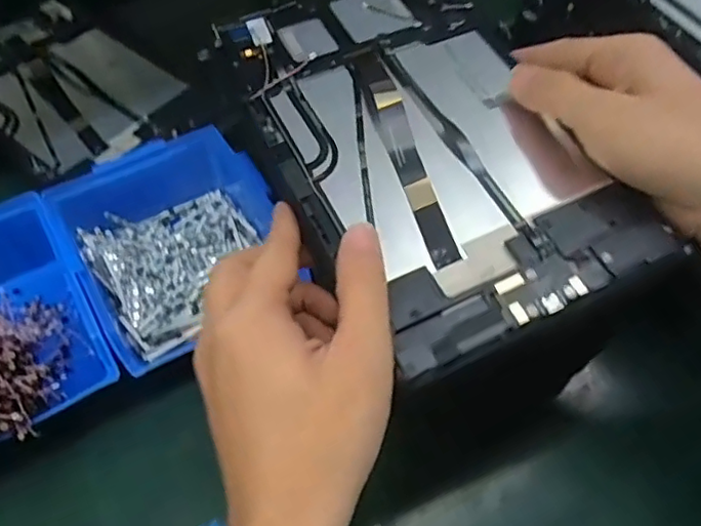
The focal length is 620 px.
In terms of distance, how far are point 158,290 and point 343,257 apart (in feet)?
0.674

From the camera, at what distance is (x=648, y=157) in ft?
0.911

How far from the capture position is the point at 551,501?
0.366 meters

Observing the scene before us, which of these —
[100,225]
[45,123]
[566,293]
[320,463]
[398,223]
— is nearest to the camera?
[320,463]

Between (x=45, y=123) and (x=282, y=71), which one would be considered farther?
(x=45, y=123)

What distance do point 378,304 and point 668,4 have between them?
0.910ft

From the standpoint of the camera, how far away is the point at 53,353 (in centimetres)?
40.5

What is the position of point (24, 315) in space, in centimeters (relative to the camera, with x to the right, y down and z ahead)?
(-21.1, 3.4, 41.6)

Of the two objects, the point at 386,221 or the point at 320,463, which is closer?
the point at 320,463

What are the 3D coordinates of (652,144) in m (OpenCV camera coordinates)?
(0.137, -0.054, 0.276)

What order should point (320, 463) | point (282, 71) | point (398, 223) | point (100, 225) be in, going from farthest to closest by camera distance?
1. point (100, 225)
2. point (282, 71)
3. point (398, 223)
4. point (320, 463)

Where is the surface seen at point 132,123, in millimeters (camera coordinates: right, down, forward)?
(-175, -112, 511)

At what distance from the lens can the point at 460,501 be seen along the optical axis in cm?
36.6

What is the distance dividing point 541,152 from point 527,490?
7.83 inches

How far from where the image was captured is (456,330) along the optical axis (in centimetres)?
26.2

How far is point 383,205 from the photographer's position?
300 mm

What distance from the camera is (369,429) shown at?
237 millimetres

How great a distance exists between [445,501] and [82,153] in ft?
1.210

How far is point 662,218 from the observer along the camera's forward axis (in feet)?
0.967

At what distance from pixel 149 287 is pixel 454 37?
25.3 cm

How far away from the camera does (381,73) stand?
34.3 centimetres

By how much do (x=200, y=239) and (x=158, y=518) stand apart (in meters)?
0.182

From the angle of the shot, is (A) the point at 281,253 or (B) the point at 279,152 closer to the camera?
(A) the point at 281,253
